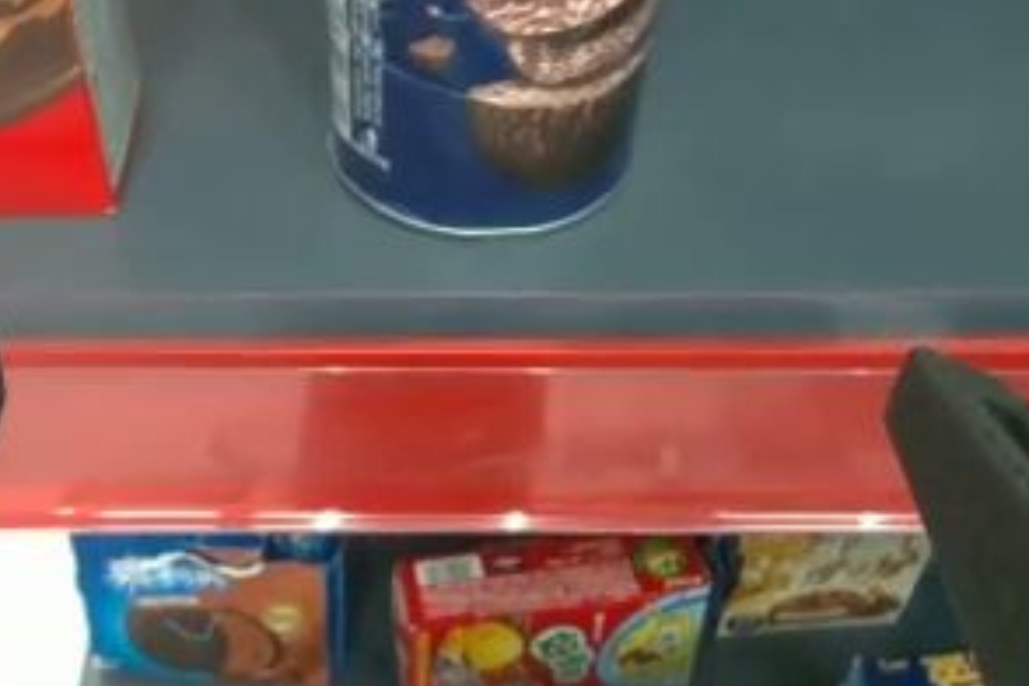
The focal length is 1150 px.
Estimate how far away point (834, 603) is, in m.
0.577
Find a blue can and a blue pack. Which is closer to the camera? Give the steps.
Blue can: pixel (488, 22), depth ~ 19.9 cm
Blue pack: pixel (218, 607), depth ~ 55.4 cm
Compare the depths: 19.9 < 55.4
Answer: blue can
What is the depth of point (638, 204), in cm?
23.5
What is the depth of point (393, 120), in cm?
22.0
